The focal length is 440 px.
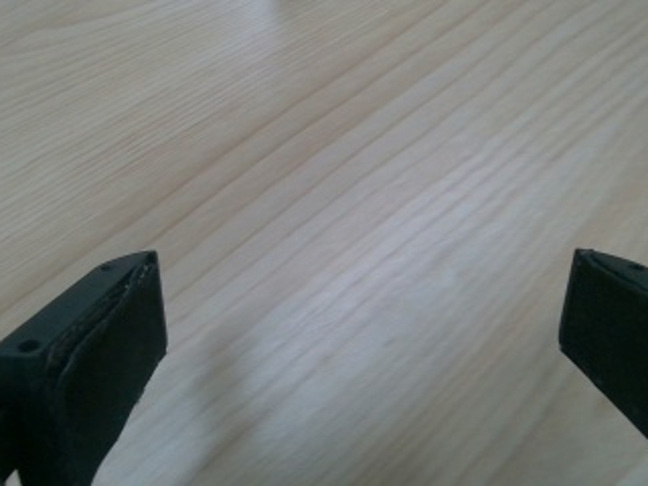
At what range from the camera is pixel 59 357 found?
59mm

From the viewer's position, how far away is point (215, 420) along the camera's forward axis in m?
0.114

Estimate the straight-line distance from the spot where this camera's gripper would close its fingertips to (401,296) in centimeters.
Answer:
2.3

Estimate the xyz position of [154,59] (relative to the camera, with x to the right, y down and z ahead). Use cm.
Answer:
(-6.6, -7.1, 16.8)

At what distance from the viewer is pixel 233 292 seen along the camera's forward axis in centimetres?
12.9

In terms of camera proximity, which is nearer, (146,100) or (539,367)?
(539,367)

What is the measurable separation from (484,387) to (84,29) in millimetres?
198

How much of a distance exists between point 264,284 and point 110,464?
0.200 ft

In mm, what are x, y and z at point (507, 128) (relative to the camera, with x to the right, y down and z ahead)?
(63, -39, 152)

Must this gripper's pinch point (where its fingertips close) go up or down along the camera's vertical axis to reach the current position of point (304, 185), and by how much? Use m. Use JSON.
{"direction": "up", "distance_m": 0.025}

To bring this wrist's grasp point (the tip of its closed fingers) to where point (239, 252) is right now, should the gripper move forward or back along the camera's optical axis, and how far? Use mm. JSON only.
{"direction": "forward", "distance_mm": 21}

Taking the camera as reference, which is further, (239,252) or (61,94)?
(61,94)

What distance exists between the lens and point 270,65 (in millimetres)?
166

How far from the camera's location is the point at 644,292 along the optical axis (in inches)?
2.90

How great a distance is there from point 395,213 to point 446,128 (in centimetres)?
3.9

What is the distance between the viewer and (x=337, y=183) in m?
0.144

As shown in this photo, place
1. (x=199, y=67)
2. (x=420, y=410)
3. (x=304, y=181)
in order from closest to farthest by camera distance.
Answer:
(x=420, y=410) < (x=304, y=181) < (x=199, y=67)

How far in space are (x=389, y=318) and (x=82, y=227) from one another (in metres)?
0.101

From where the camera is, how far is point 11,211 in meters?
0.141

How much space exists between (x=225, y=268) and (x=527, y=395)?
9.1 cm

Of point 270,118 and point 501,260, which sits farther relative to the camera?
point 270,118

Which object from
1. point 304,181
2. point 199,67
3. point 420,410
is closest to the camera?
point 420,410

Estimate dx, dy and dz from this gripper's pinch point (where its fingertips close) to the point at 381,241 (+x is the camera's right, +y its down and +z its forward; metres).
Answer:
(0.010, -0.007, 0.022)

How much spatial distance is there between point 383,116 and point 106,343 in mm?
119

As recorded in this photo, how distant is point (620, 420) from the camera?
11.3 centimetres

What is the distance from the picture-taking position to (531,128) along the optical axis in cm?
15.2

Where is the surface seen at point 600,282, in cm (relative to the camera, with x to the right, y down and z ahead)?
(5.2, 0.7, 8.3)
